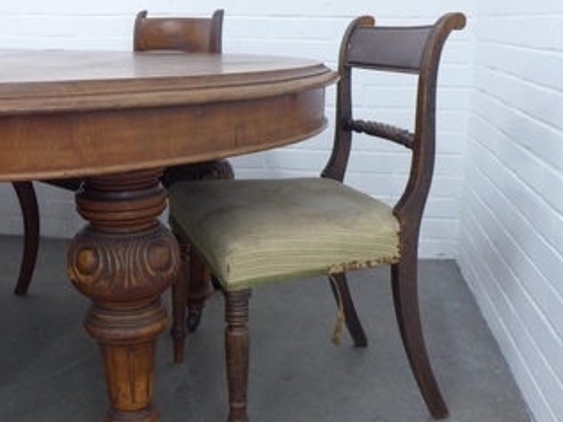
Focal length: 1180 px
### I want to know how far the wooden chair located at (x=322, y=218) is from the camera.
about 7.9 feet

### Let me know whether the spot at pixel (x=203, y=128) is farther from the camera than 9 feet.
nope

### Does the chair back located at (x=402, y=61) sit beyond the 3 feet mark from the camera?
yep

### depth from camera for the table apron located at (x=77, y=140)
about 6.5 feet

